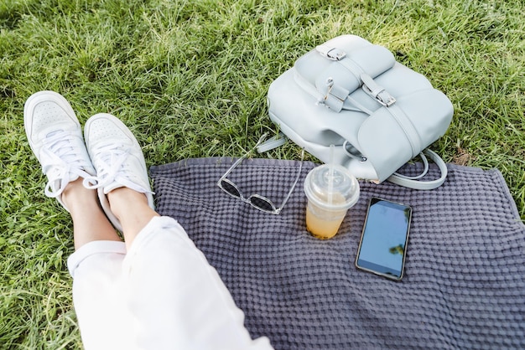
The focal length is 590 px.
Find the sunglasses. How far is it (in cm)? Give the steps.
Position in the image: (256, 198)
Edges: (219, 180), (291, 193)
Size in the image = sqrt((291 - 219)**2 + (193 - 180)**2) = 73 px
True size ~ 13.7 cm
Depth = focal length * true size / size in the image = 590 * 13.7 / 73 = 110.7 cm
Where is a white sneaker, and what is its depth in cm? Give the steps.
Position in the image: (56, 141)
Edges: (41, 91), (68, 210)
Size in the image = sqrt((68 - 41)**2 + (210 - 91)**2) = 122 px
True size ~ 23.7 cm
Depth = focal length * true size / size in the image = 590 * 23.7 / 122 = 114.6 cm
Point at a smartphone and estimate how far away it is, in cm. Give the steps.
Position in the image: (384, 239)
Edges: (380, 275), (389, 201)
Size in the image = sqrt((389 - 380)**2 + (275 - 201)**2) = 75 px
True size ~ 13.1 cm
Depth = focal length * true size / size in the image = 590 * 13.1 / 75 = 103.1 cm
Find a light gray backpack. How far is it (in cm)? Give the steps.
Position in the image: (361, 110)
Edges: (279, 77), (445, 166)
Size in the image = sqrt((445 - 279)**2 + (166 - 77)**2) = 188 px
True size ~ 33.9 cm
Depth = focal length * true size / size in the image = 590 * 33.9 / 188 = 106.4 cm
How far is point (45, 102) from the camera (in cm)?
116.8
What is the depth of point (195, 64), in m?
1.284
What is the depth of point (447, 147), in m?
1.156
